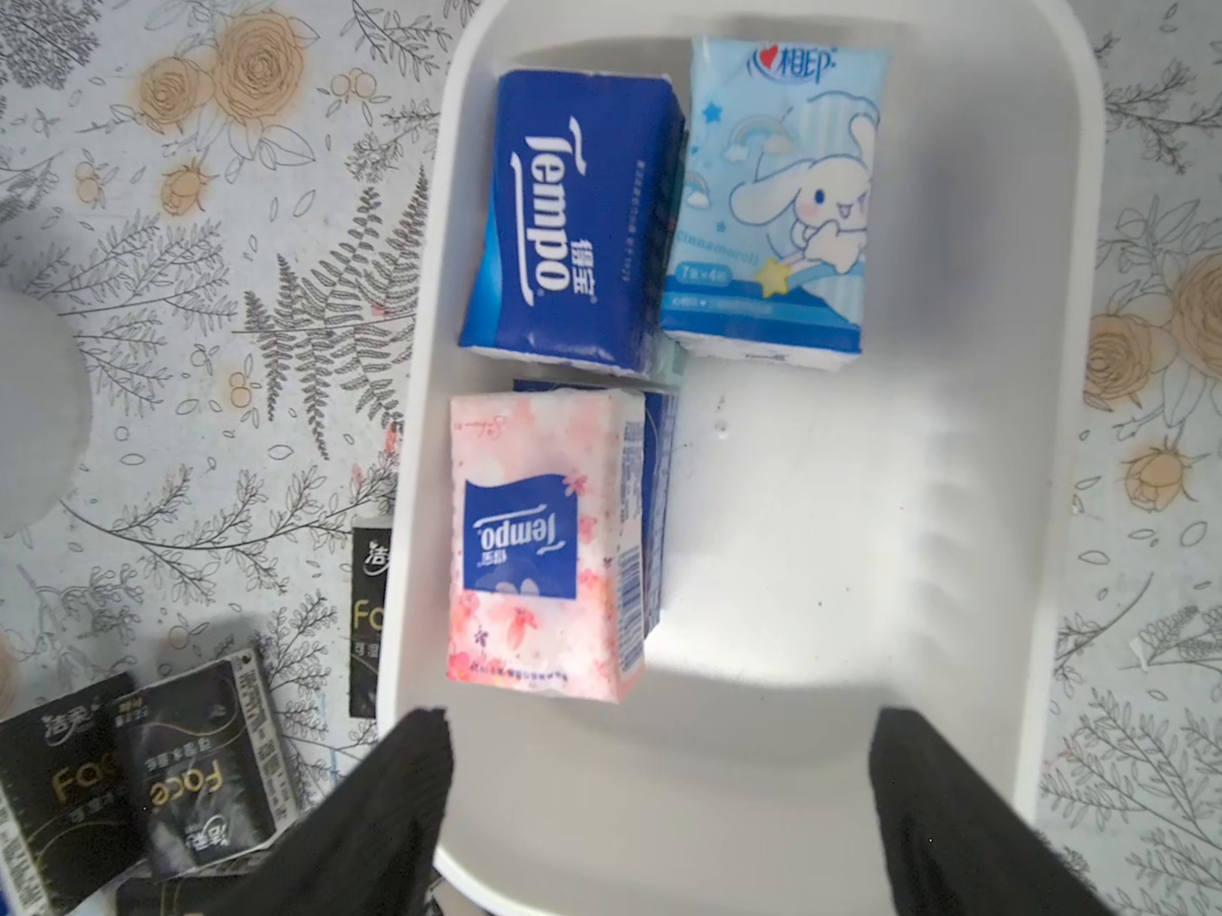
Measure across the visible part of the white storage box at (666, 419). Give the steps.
Real size: about 16.4 cm
Edges: (408, 393), (1070, 460)
Size in pixels = sqrt((1070 - 408)^2 + (460 - 393)^2) = 665 px
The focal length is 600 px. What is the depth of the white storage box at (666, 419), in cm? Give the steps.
Depth = focal length * real size / size in pixels = 600 * 16.4 / 665 = 14.8 cm
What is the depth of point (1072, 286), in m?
0.14
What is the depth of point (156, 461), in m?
0.24
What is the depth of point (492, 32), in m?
0.16
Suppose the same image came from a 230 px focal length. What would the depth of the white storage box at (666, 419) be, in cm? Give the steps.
Depth = focal length * real size / size in pixels = 230 * 16.4 / 665 = 5.7 cm
